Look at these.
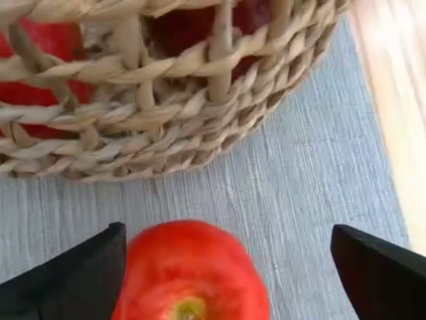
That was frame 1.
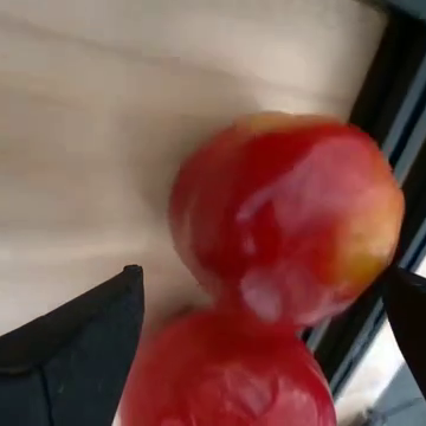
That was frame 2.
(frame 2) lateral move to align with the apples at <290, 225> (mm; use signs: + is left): -3
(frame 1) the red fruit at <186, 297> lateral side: left
